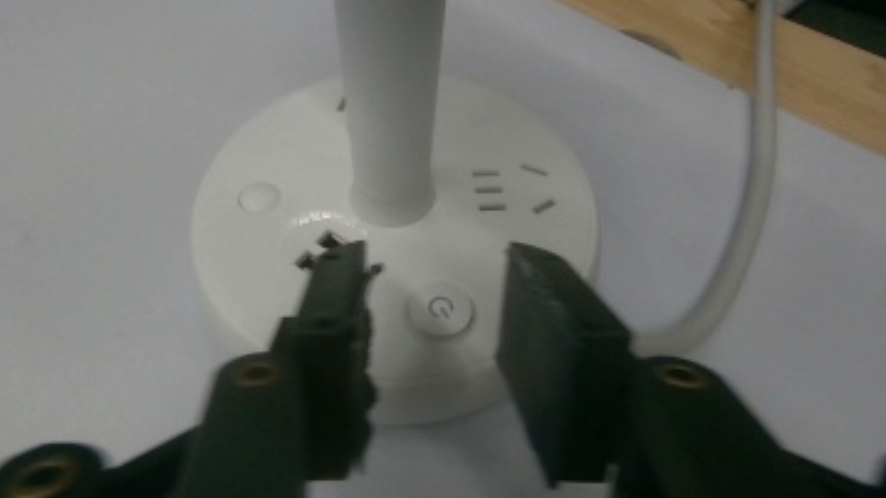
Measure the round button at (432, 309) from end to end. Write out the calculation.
Real size: about 1.6 cm
Edge pixels: (409, 309), (473, 309)
Apparent size = 473 - 409 = 64 px
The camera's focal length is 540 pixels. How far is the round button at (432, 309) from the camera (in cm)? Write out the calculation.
Distance = focal length * real size / apparent size = 540 * 1.6 / 64 = 13.5 cm
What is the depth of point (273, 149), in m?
0.167
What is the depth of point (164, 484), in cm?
6.6
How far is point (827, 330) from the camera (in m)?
0.162
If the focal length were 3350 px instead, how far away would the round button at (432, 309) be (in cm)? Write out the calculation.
Distance = focal length * real size / apparent size = 3350 * 1.6 / 64 = 83.8 cm
